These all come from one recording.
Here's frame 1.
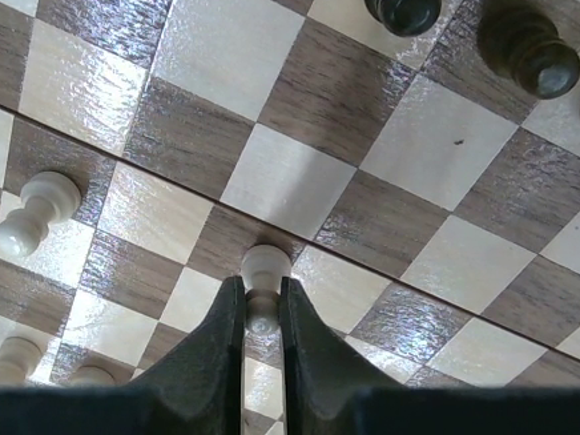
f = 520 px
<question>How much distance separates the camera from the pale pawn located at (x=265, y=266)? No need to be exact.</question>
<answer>6 inches</answer>
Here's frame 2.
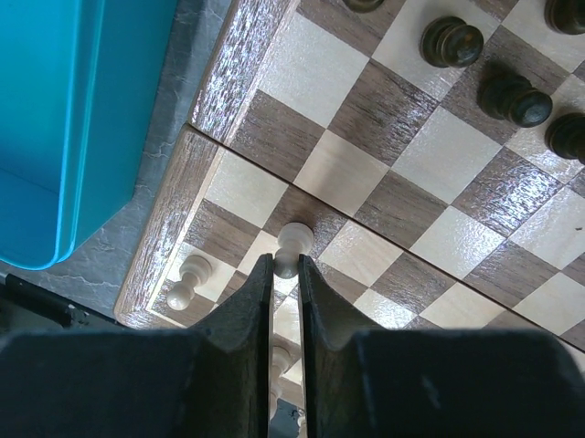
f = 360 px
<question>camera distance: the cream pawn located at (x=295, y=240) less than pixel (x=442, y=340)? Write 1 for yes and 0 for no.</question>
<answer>0</answer>
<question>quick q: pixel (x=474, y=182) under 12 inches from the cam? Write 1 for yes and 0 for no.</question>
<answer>1</answer>
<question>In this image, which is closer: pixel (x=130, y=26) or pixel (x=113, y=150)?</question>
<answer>Pixel (x=130, y=26)</answer>
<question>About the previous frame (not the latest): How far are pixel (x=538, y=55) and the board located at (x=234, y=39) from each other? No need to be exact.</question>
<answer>3 inches</answer>
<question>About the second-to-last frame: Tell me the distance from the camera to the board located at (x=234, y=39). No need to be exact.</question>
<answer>5 inches</answer>
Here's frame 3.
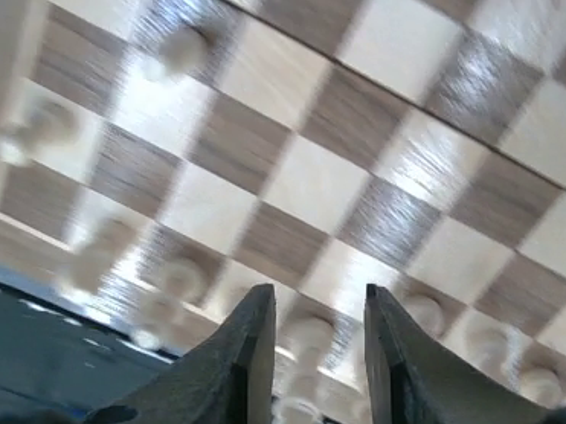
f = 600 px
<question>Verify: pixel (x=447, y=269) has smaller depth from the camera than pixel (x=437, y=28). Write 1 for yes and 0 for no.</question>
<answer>0</answer>
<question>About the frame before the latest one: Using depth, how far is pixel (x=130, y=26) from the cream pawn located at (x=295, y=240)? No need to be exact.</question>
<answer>4 inches</answer>
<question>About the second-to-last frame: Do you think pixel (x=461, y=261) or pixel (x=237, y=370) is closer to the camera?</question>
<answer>Pixel (x=237, y=370)</answer>
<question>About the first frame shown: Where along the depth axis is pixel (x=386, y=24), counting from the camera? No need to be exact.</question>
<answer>4 inches</answer>
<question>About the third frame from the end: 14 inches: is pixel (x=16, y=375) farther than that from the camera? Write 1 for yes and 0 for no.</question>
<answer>0</answer>
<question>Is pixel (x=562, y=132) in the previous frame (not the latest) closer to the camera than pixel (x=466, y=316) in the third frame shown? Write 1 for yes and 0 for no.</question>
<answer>1</answer>
